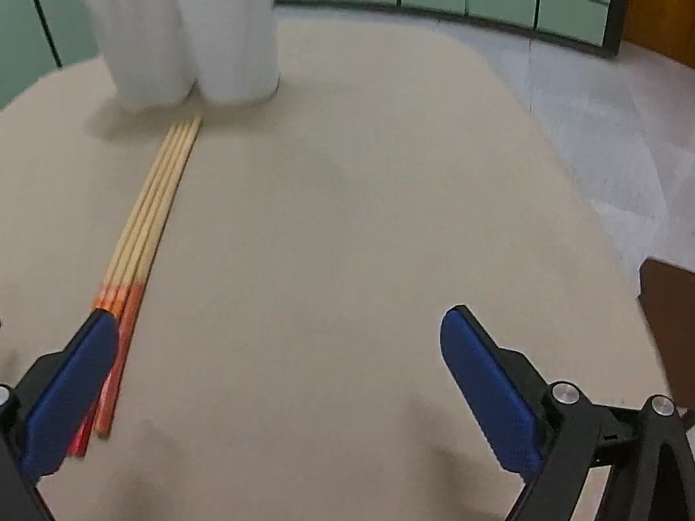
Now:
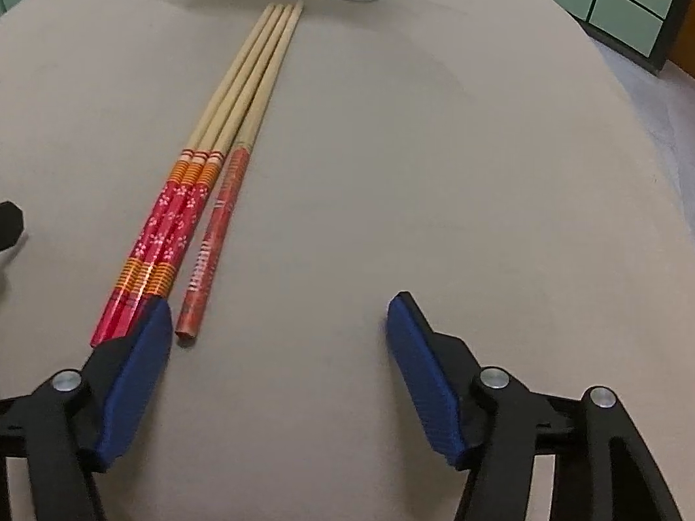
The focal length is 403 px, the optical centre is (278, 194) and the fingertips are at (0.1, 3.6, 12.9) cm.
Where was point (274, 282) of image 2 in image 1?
[165, 393]
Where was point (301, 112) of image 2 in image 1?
[191, 239]
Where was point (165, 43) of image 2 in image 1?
[90, 179]
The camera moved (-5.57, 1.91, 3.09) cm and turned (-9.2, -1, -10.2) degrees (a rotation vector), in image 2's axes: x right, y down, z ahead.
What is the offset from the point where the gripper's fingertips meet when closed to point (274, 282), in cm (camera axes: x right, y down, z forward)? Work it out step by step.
Same point in image 1: (165, 393)
Lens distortion: too large to triangulate
Depth ≈ 13.1 cm
Right of the camera = (x − centre x) × depth ÷ focal length = (274 − 278) × 13.1 ÷ 403 = -0.1 cm
Down from the camera = (y − centre y) × depth ÷ focal length = (282 − 194) × 13.1 ÷ 403 = 2.9 cm
From the fingertips = (right, down, depth) − fingertips = (-0.1, 2.9, 13.1) − (0.1, 3.6, 12.9) = (-0.2, -0.7, 0.2) cm
Between the fingers? yes
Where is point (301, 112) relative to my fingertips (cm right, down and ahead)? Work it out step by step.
Same point in image 1: (191, 239)
Lens distortion: small
With the camera's turn undone = (191, 239) rotated by (9.2, 1, 10.2) degrees = (198, 159)
Shift in x = 198 − 301 = -103 px
Pixels from centre = 198 − 278 = -80 px
Depth = (focal length × move right − pixels from centre × move ahead) ÷ shift = (403 × (-5.57) − (-80) × 3.09) ÷ (-103) = (-2244.71 − (-247.2)) ÷ (-103) = -1997.51 ÷ (-103) = 19.4 cm
Right of the camera = (x − centre x) × depth ÷ focal length = (301 − 278) × 19.4 ÷ 403 = 1.1 cm
Down from the camera = (y − centre y) × depth ÷ focal length = (112 − 194) × 19.4 ÷ 403 = -3.9 cm
From the fingertips = (right, down, depth) − fingertips = (1.1, -3.9, 19.4) − (0.1, 3.6, 12.9) = (1.0, -7.5, 6.5) cm
Between the fingers? no
